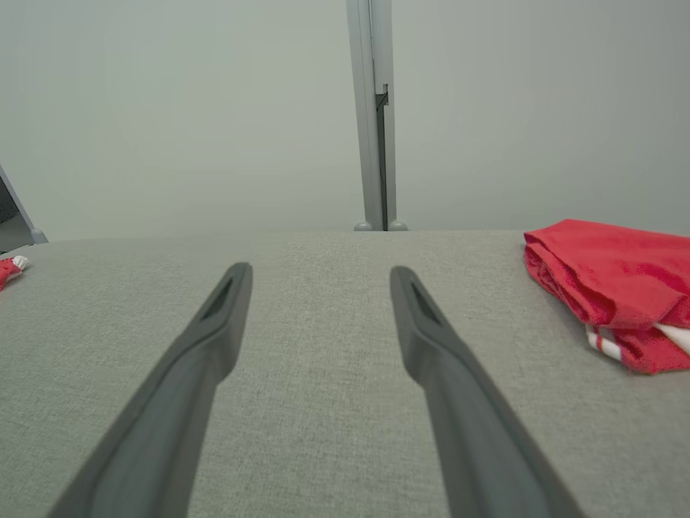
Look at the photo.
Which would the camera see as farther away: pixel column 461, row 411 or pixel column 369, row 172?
Pixel column 369, row 172
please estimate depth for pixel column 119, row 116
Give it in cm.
71.9 cm
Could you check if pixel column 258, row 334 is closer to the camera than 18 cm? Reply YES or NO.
NO
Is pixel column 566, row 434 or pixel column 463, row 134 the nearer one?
Pixel column 566, row 434
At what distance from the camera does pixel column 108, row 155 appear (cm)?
77.5 cm
